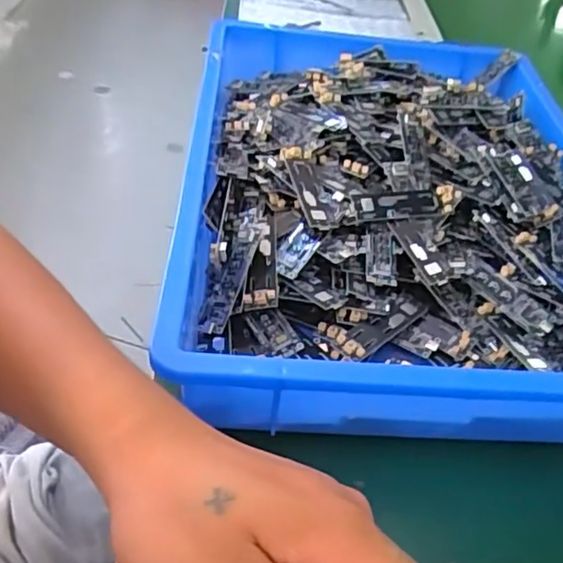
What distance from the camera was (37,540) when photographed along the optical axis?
41.2 centimetres

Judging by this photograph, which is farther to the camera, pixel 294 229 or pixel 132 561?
pixel 294 229

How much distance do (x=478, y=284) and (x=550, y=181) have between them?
0.501ft

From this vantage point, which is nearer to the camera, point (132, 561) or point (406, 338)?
point (132, 561)

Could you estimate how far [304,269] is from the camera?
47.4 centimetres

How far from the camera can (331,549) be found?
7.73 inches

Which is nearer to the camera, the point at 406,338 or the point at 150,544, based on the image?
the point at 150,544

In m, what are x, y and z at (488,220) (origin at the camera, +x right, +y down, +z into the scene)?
(0.181, -0.051, 0.539)

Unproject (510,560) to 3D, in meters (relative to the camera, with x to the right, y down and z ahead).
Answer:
(0.134, 0.163, 0.332)

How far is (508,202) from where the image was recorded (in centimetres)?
54.5

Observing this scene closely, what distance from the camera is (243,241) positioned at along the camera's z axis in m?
0.461

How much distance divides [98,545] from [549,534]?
1.024 ft

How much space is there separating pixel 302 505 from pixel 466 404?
180 millimetres

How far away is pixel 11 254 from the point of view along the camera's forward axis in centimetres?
32.9

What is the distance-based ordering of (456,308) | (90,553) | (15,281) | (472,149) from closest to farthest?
(15,281) → (90,553) → (456,308) → (472,149)

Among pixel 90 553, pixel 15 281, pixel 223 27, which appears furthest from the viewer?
pixel 223 27

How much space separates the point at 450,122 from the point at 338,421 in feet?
1.311

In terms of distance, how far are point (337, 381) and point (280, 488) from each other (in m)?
0.128

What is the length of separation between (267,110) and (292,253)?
0.188m

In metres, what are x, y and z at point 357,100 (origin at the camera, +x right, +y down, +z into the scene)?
(0.076, -0.173, 0.631)

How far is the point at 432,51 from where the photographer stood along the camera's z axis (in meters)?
0.767

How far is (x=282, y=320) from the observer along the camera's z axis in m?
0.431

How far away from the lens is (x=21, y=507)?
43.8 centimetres
